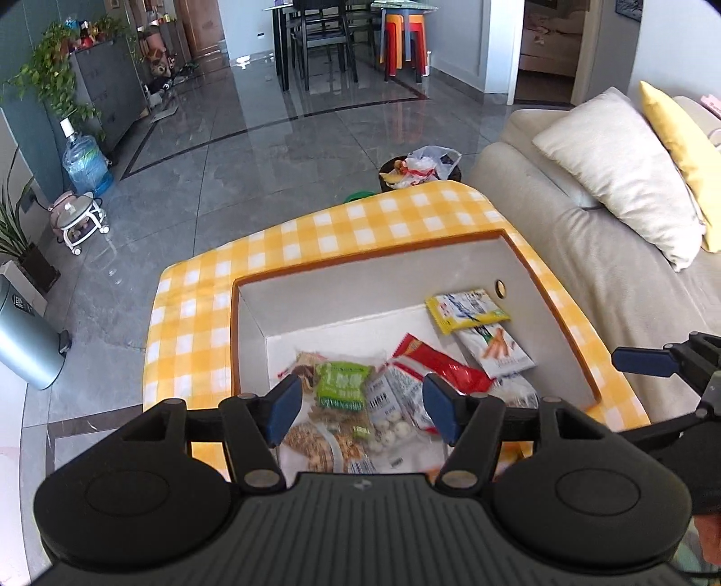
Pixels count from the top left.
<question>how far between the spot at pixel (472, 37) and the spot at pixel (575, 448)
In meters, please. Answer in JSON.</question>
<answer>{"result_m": 2.468}</answer>
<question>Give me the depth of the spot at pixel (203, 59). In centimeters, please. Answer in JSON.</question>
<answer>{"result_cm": 384.5}</answer>
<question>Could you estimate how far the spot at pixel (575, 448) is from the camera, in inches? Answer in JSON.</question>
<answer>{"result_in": 2.4}</answer>
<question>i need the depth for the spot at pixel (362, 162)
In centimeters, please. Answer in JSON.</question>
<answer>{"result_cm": 142.5}</answer>
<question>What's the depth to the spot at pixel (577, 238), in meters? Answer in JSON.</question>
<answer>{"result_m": 0.545}</answer>
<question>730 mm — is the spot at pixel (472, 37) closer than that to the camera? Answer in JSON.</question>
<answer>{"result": false}</answer>
